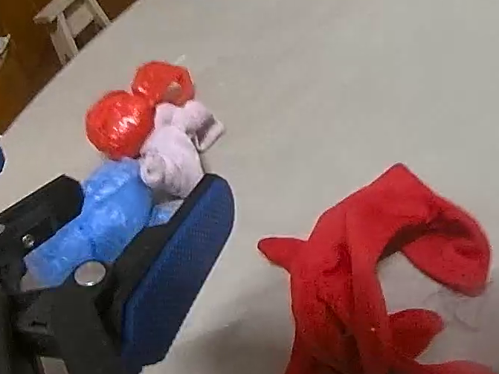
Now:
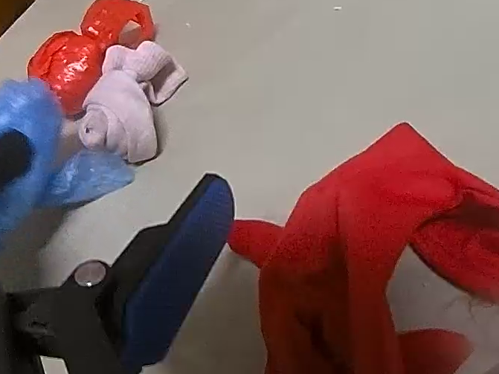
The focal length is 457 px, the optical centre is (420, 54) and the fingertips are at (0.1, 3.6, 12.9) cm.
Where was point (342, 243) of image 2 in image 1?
[348, 247]
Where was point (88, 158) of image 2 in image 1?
[149, 193]
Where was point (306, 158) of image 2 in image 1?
[324, 190]
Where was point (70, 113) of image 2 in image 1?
[128, 158]
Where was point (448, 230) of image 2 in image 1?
[428, 240]
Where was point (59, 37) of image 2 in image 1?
[113, 95]
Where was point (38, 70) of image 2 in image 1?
[95, 122]
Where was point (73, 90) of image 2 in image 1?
[129, 139]
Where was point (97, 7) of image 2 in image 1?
[145, 71]
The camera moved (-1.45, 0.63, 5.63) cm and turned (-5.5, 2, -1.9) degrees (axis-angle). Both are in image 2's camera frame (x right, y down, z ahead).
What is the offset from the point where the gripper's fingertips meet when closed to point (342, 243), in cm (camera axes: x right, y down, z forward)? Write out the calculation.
In image 1: (348, 247)
Lens distortion: too large to triangulate
Estimated depth ≈ 10.4 cm
Right of the camera ≈ -1.9 cm
Down from the camera ≈ 4.6 cm
From the fingertips = (right, down, depth) - fingertips = (-1.9, 4.6, 10.4) - (0.1, 3.6, 12.9) = (-2.0, 1.0, -2.5) cm
Is that point where the fingertips would close? maybe
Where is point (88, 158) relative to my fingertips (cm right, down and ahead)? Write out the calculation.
In image 1: (149, 193)
Lens distortion: too large to triangulate
Estimated depth ≈ 16.1 cm
Right of the camera ≈ -14.9 cm
Down from the camera ≈ 4.6 cm
From the fingertips = (right, down, depth) - fingertips = (-14.9, 4.6, 16.1) - (0.1, 3.6, 12.9) = (-15.0, 1.0, 3.2) cm
Is that point where the fingertips would close? no
